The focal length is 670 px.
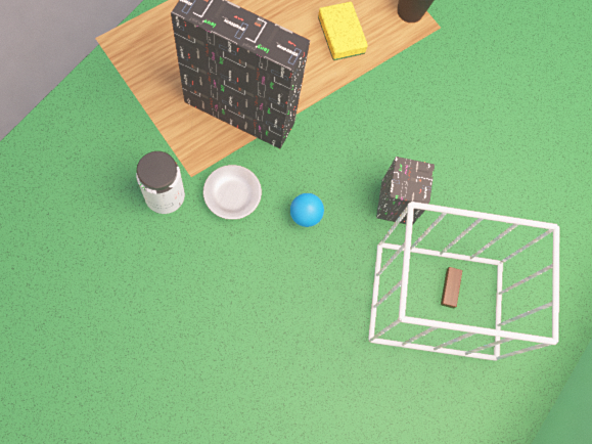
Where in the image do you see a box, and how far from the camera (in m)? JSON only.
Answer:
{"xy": [238, 64], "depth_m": 0.983}

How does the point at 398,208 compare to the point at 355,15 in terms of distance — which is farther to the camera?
the point at 355,15

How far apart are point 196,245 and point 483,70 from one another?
0.633 metres

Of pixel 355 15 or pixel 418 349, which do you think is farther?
pixel 355 15

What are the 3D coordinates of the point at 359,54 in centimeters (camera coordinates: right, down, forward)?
(11.9, -31.3, 125.4)

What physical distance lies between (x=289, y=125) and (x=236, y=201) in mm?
159

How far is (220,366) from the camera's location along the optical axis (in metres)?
1.068

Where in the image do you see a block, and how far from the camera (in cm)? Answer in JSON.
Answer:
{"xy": [451, 287], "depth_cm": 112.1}

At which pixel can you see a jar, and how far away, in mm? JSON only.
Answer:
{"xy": [161, 182], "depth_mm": 1019}

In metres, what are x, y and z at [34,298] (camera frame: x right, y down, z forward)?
(-0.417, 0.121, 1.075)

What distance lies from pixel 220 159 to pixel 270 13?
311 mm

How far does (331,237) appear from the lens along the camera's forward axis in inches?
45.16

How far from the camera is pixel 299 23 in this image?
1267 mm

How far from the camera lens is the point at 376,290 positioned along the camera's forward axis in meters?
1.117

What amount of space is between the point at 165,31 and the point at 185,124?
7.58 inches

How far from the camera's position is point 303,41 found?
0.944 metres

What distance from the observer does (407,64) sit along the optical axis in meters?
1.261

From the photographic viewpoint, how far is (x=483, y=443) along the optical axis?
106.7 cm

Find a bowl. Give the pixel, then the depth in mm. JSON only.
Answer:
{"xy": [232, 191], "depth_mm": 1152}

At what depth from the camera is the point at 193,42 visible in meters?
0.985

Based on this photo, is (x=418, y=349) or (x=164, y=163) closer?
(x=164, y=163)
